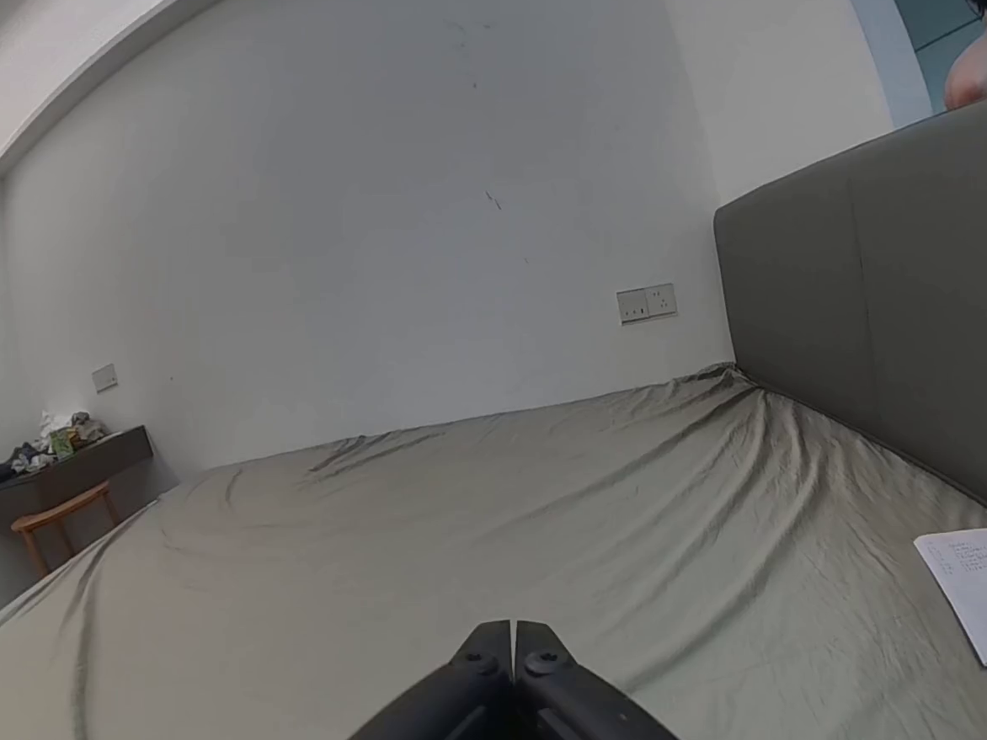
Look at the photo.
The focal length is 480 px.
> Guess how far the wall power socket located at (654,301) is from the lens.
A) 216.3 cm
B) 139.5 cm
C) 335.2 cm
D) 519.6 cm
B
